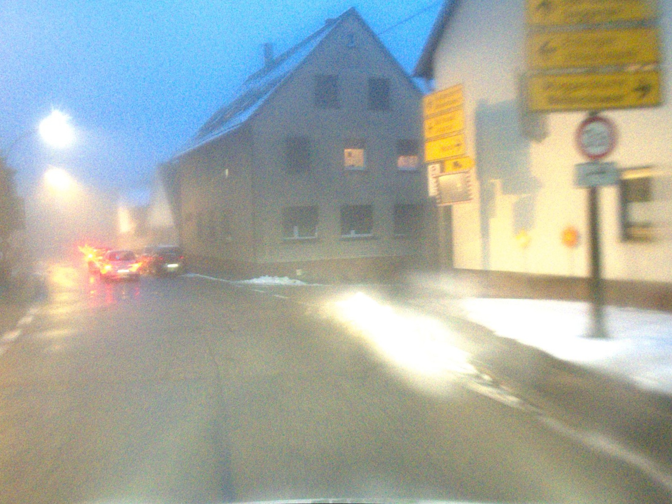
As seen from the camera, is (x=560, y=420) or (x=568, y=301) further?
(x=568, y=301)

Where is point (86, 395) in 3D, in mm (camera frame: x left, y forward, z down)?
(2680, 7257, 1468)

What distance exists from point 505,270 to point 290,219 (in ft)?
52.4

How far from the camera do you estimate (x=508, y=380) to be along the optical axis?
771cm

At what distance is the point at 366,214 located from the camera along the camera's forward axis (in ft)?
106

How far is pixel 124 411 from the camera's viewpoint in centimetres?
655

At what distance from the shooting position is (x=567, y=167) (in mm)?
14255

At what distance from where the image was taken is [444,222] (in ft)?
53.4

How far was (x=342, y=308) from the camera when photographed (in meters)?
14.1

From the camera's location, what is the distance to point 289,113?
99.2ft

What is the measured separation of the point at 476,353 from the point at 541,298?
20.5 ft

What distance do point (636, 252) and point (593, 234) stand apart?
877 mm

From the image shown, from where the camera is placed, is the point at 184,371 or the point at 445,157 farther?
the point at 445,157

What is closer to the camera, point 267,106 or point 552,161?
point 552,161

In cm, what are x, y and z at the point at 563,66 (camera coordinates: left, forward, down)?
(-297, 884, -230)

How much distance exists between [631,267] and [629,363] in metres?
5.44

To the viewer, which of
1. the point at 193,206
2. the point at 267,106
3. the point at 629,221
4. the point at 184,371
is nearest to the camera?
the point at 184,371

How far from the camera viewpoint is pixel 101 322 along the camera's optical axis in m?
14.8

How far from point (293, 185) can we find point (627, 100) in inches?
899

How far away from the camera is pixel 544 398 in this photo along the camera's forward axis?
6.99 metres

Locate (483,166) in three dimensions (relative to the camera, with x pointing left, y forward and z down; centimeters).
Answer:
(-359, 1655, -198)

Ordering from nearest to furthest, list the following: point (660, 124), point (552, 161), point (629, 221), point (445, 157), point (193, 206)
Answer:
1. point (660, 124)
2. point (629, 221)
3. point (552, 161)
4. point (445, 157)
5. point (193, 206)

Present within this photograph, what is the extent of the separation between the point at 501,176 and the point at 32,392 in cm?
1171
